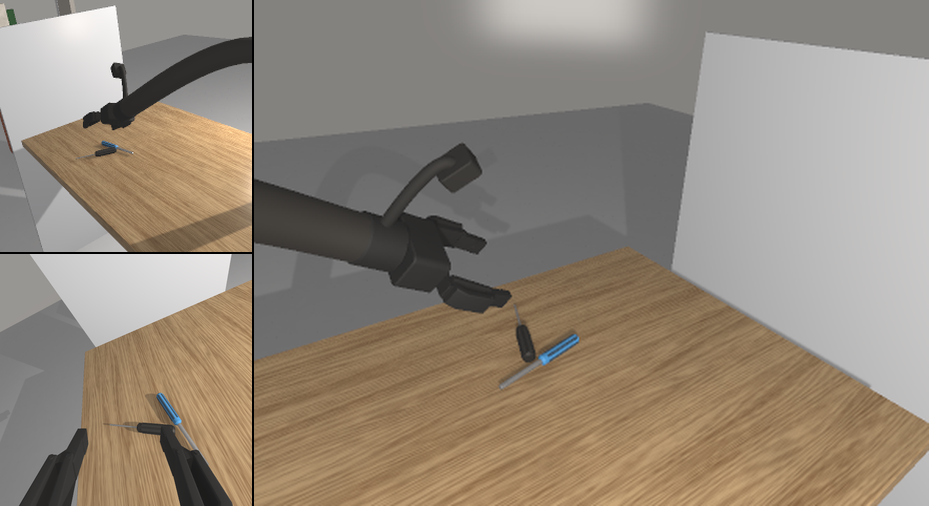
> I need to know: is the screwdriver at [148, 428] over 50 cm from the camera? (Y/N)
N
> Any idea how far pixel [215, 397] is from the screwdriver at [148, 428] in centimetres?
roughly 14.3 cm
> Of pixel [21, 424] and pixel [220, 380], which is a longer way from the camera?
Farther: pixel [21, 424]
> Could you check if pixel [215, 397] is closer to the camera than 50 cm? (Y/N)
Y
> Pixel [179, 310] is how far from the camera in centimetres?
That's 62.9 cm.
> Which lies at a shorter distance from the camera: pixel [149, 498] or pixel [47, 375]?
Pixel [149, 498] is the nearer one.
